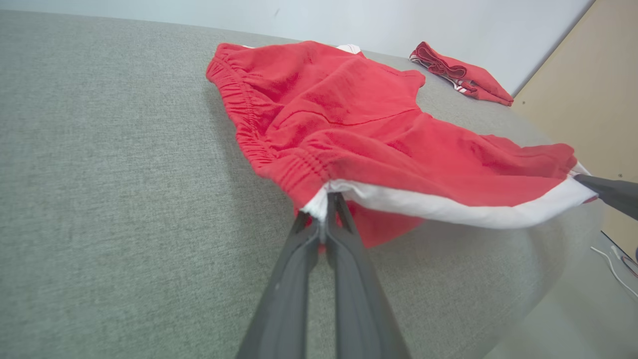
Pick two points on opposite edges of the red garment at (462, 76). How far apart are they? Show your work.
Actual span ~ 24.4 cm
Edge pixels: (411, 53), (513, 99)
Apparent span = sqrt((513 - 411)**2 + (99 - 53)**2) = 112 px
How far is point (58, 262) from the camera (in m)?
0.11
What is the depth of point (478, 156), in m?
0.27
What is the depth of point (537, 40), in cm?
90.5
